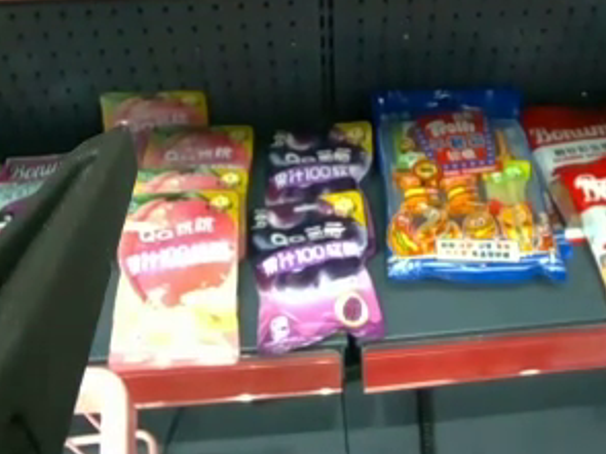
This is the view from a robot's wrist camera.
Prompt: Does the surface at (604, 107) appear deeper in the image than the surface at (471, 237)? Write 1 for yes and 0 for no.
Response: 1

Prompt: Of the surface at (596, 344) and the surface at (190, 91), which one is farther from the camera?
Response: The surface at (190, 91).

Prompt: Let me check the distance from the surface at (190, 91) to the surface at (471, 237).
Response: 35.5 centimetres.

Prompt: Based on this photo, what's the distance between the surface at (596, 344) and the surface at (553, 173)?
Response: 17.2 centimetres.

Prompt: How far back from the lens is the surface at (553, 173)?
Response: 66.6 centimetres.

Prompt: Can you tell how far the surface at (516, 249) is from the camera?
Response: 61.4 centimetres.

